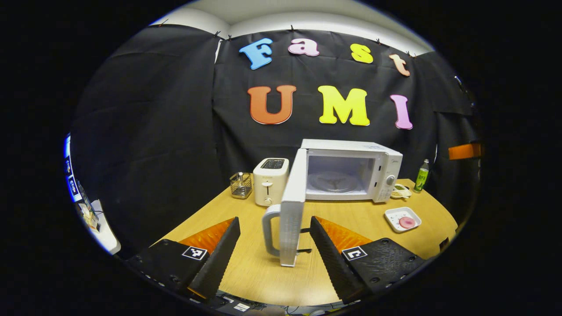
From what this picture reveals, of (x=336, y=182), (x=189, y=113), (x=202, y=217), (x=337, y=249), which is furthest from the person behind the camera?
(x=189, y=113)

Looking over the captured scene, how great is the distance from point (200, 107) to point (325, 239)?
93.1cm

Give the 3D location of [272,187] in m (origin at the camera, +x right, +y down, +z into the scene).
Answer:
(-0.025, 0.102, 0.463)

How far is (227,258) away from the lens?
0.08 m

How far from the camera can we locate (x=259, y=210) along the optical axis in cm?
47.5

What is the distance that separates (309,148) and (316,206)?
24.7 cm

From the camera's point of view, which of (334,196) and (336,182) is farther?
(336,182)

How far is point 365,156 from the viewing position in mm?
425

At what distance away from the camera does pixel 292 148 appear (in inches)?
33.01

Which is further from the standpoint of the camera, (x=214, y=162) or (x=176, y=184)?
(x=214, y=162)

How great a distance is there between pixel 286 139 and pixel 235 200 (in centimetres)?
49.8

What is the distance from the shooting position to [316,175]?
2.201ft

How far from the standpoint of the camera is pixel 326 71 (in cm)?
70.9

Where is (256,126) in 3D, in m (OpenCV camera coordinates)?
(-0.146, -0.238, 0.827)

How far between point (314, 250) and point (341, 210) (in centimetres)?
22.6

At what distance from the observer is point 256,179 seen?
47.1 centimetres

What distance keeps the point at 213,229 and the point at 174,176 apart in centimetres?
75.9

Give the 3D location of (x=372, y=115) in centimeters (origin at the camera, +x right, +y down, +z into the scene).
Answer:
(60.0, -33.1, 73.0)

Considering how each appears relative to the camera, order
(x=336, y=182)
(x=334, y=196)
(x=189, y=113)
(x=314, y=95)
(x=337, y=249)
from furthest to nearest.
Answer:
(x=314, y=95)
(x=189, y=113)
(x=336, y=182)
(x=334, y=196)
(x=337, y=249)

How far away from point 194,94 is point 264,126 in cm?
51.5

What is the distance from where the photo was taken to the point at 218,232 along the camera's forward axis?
0.339 ft

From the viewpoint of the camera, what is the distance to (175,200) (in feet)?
2.10

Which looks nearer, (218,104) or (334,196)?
(334,196)
